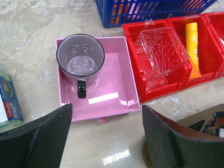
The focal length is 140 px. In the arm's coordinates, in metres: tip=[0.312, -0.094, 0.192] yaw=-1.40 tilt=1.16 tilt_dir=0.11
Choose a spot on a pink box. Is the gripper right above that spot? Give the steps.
Pink box: at (112, 80)
Going straight down, the gripper lands at: (99, 116)
Error right in the picture ≈ 0.033 m
Error up in the picture ≈ 0.095 m
Picture right, in the arm's axes = (cos(yaw), sin(yaw)) = (cos(-1.40), sin(-1.40)) = (0.170, -0.985)
Picture up, in the arm's axes = (-sin(yaw), cos(yaw)) = (0.985, 0.170)
Move = error right × picture right + error up × picture up = 0.033 × (0.170, -0.985) + 0.095 × (0.985, 0.170) = (0.099, -0.016) m
New position = tip + move = (0.312, -0.094) + (0.099, -0.016) = (0.411, -0.110) m
Distance to move = √(0.099² + (-0.016)²) = 0.100 m
Lined up (within 0.02 m)? 0.100 ≥ 0.02, so no
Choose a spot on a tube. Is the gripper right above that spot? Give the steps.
Tube: at (193, 45)
Going straight down, the gripper lands at: (99, 116)
Error right in the picture ≈ 0.250 m
Error up in the picture ≈ 0.194 m
Picture right, in the arm's axes = (cos(yaw), sin(yaw)) = (cos(-1.40), sin(-1.40)) = (0.170, -0.985)
Picture up, in the arm's axes = (-sin(yaw), cos(yaw)) = (0.985, 0.170)
Move = error right × picture right + error up × picture up = 0.250 × (0.170, -0.985) + 0.194 × (0.985, 0.170) = (0.234, -0.213) m
New position = tip + move = (0.312, -0.094) + (0.234, -0.213) = (0.546, -0.307) m
Distance to move = √(0.234² + (-0.213)²) = 0.316 m
Lined up (within 0.02 m)? 0.316 ≥ 0.02, so no
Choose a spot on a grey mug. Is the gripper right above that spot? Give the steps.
Grey mug: at (81, 57)
Going straight down, the gripper lands at: (99, 116)
Error right in the picture ≈ -0.047 m
Error up in the picture ≈ 0.141 m
Picture right, in the arm's axes = (cos(yaw), sin(yaw)) = (cos(-1.40), sin(-1.40)) = (0.170, -0.985)
Picture up, in the arm's axes = (-sin(yaw), cos(yaw)) = (0.985, 0.170)
Move = error right × picture right + error up × picture up = -0.047 × (0.170, -0.985) + 0.141 × (0.985, 0.170) = (0.131, 0.070) m
New position = tip + move = (0.312, -0.094) + (0.131, 0.070) = (0.443, -0.024) m
Distance to move = √(0.131² + 0.070²) = 0.149 m
Lined up (within 0.02 m)? 0.149 ≥ 0.02, so no
